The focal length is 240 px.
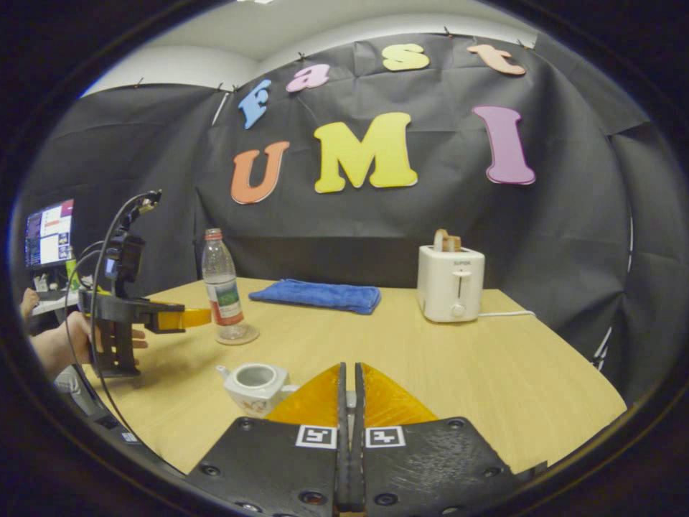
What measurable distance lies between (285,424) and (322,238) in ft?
2.408

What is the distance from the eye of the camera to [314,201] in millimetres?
798

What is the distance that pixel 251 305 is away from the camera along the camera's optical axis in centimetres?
58.1

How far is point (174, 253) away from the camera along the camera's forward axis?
96.4cm

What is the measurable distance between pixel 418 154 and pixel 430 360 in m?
0.630

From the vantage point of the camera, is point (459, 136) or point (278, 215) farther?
point (278, 215)

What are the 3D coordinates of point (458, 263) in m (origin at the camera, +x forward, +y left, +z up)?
(0.408, -0.221, -0.009)

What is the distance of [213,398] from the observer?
0.665ft

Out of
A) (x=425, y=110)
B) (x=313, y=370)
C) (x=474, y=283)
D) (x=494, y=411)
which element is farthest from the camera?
(x=425, y=110)

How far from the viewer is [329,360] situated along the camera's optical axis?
324 millimetres

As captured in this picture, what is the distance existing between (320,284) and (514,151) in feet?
2.449

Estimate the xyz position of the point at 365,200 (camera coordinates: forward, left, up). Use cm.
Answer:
(71.7, -6.7, 21.2)

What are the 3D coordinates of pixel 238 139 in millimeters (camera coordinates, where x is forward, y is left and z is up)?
(981, 574, 726)

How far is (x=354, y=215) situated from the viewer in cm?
73.4

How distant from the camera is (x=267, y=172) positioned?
0.888 metres

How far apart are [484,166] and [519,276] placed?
0.383m

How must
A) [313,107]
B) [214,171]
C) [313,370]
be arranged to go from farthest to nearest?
[214,171]
[313,107]
[313,370]

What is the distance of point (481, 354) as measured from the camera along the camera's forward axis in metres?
0.294

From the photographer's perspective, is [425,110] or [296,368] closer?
[296,368]

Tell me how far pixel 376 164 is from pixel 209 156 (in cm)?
100.2

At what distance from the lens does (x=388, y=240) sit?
2.265ft

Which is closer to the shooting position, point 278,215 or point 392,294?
point 392,294

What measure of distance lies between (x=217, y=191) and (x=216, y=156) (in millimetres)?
279
